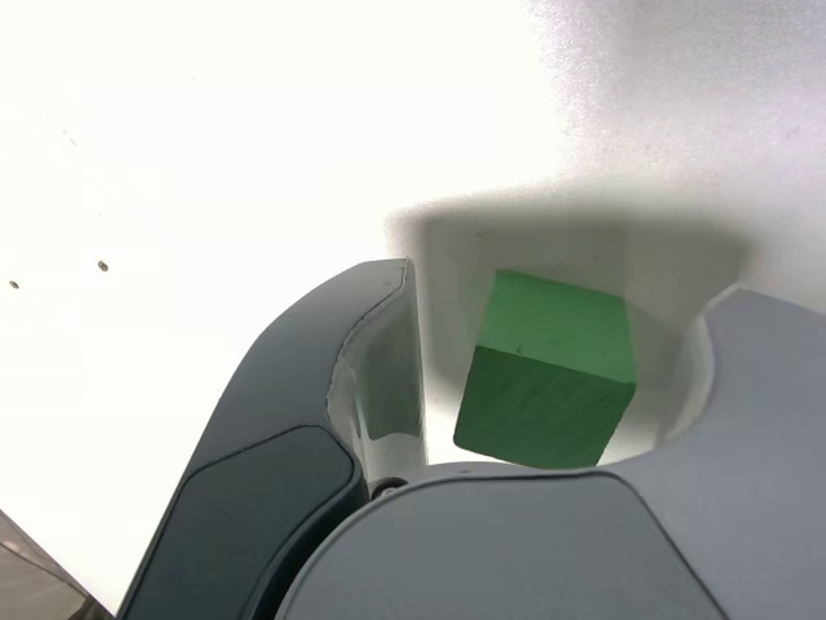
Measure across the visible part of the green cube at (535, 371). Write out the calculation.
Actual size ≈ 3.9 cm
Edge pixels: (474, 356), (631, 395)
Apparent size = √((631 − 474)² + (395 − 356)²) = 162 px
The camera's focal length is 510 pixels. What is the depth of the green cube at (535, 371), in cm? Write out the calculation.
Distance from the camera = focal length × actual size / apparent size = 510 × 3.9 / 162 = 12.3 cm
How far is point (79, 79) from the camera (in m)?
0.158
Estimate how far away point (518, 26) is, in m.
0.119
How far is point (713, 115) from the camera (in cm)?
11.8
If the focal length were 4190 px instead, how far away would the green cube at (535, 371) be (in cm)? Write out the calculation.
Distance from the camera = focal length × actual size / apparent size = 4190 × 3.9 / 162 = 100.9 cm
